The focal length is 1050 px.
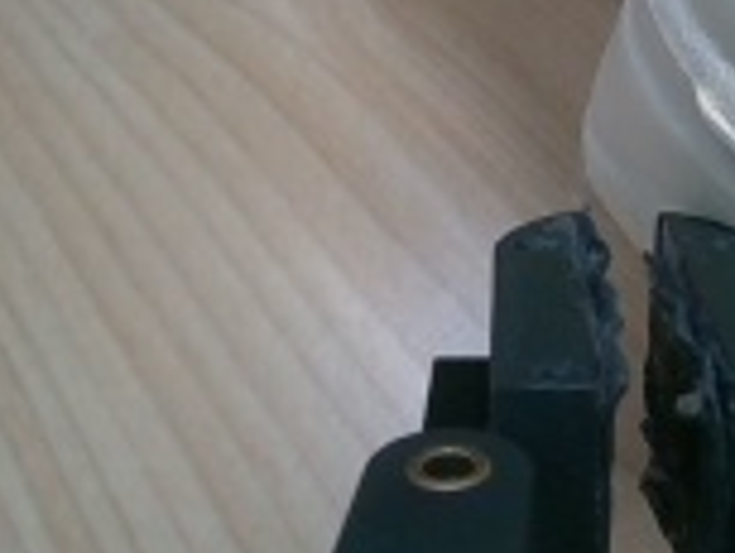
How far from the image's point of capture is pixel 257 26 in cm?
19.6

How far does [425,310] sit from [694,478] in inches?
3.40

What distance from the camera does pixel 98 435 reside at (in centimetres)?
16.0

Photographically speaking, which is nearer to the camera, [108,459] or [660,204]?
[660,204]

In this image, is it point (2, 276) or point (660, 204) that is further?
point (2, 276)

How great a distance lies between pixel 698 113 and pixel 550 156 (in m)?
0.08

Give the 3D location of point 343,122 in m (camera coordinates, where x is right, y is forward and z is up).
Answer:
(-0.003, 0.184, 0.027)

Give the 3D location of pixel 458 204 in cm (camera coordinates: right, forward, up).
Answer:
(1.6, 17.4, 1.2)

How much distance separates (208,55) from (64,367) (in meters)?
0.06

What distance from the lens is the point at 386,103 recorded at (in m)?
0.18

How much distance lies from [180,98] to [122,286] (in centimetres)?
3.8

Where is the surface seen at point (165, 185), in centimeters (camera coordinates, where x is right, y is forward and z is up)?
(-3.2, 18.1, 1.5)

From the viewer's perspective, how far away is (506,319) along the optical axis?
0.282 feet

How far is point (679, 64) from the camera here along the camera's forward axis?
0.10 m

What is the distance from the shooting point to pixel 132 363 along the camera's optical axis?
165 mm

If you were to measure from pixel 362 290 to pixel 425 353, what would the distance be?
0.01m

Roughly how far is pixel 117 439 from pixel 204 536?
20mm

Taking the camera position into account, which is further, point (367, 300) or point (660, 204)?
point (367, 300)

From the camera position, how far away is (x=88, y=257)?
175 mm

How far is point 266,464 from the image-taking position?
6.11 inches

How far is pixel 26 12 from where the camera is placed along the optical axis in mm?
203
